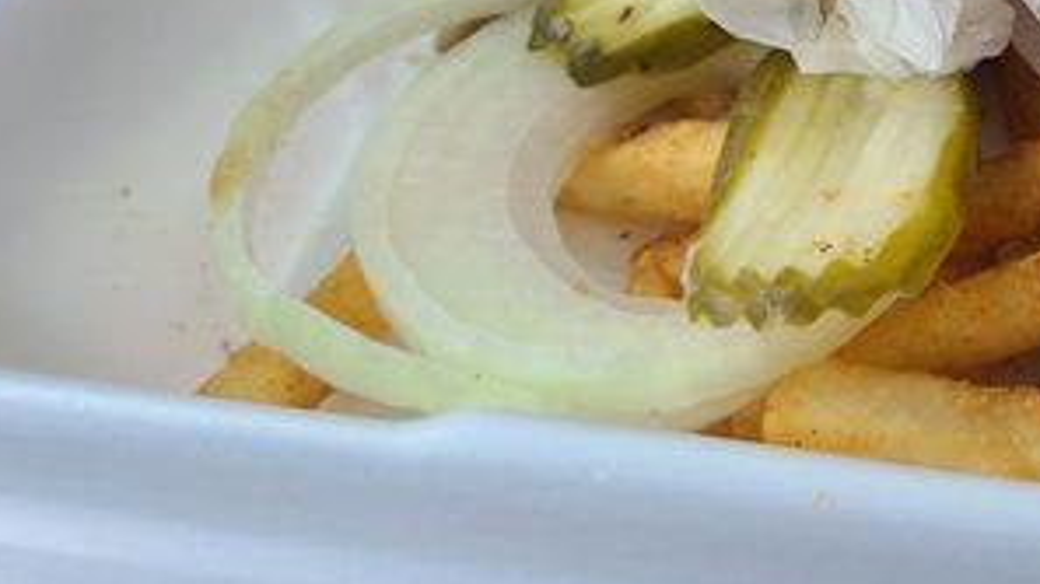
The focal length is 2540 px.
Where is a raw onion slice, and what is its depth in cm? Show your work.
Position in the image: (491, 232)
Endpoints: (281, 78), (730, 407)
Size in pixels = sqrt((730 - 281)^2 + (407 - 78)^2) = 557 px
True size: about 7.1 cm
Depth = focal length * true size / size in pixels = 2540 * 7.1 / 557 = 32.4 cm
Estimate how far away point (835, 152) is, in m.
0.327
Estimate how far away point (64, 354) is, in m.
0.329
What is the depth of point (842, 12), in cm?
33.5
